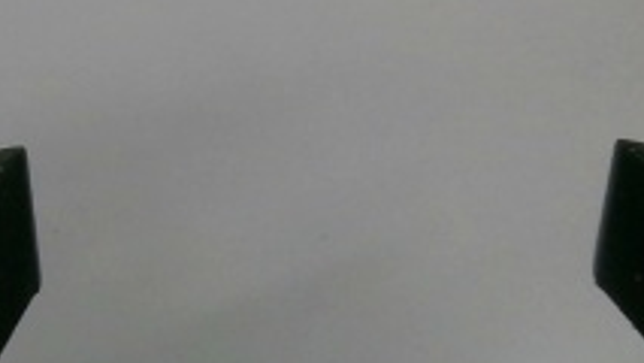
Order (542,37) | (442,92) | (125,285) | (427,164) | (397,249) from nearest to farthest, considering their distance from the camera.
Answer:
(125,285) → (397,249) → (427,164) → (442,92) → (542,37)

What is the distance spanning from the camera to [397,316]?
0.170m

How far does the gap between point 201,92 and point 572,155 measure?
4.71 inches

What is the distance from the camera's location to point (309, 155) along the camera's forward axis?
0.196 meters

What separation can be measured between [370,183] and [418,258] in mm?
26

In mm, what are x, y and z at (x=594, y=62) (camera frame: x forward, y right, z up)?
(250, 99, 44)

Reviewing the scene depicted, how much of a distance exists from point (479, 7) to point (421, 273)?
12.6 centimetres

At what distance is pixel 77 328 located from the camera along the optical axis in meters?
0.150

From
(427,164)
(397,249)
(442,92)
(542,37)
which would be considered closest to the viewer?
(397,249)

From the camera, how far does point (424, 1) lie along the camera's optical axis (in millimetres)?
253

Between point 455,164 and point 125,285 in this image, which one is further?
point 455,164

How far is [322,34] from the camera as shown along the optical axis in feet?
0.756

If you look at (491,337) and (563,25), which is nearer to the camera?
(491,337)

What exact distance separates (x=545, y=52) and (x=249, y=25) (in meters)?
0.109

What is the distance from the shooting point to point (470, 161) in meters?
0.208

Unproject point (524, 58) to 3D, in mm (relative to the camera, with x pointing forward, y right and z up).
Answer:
(243, 72, 45)

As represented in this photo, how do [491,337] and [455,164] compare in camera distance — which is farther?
[455,164]

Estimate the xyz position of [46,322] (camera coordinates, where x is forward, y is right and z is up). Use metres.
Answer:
(0.150, -0.064, -0.033)

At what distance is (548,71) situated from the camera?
0.794ft

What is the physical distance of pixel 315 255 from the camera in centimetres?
17.6

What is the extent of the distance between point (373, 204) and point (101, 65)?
0.095 m

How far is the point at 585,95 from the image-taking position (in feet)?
0.781

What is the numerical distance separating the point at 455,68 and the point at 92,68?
0.123 metres
